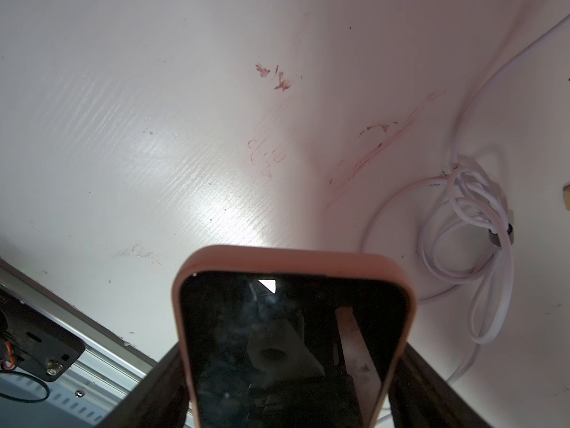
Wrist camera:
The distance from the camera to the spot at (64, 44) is 0.159m.
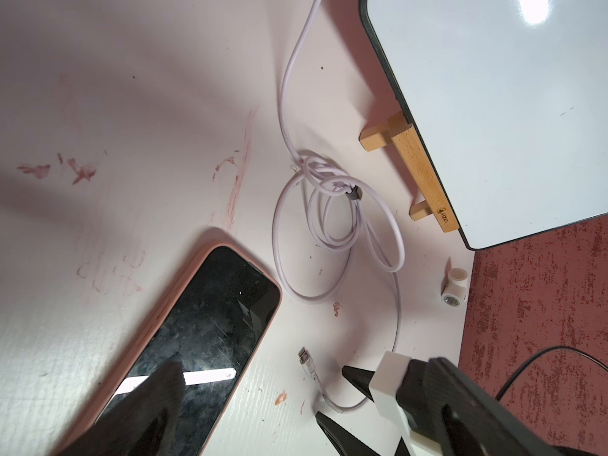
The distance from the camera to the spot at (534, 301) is 0.637m.
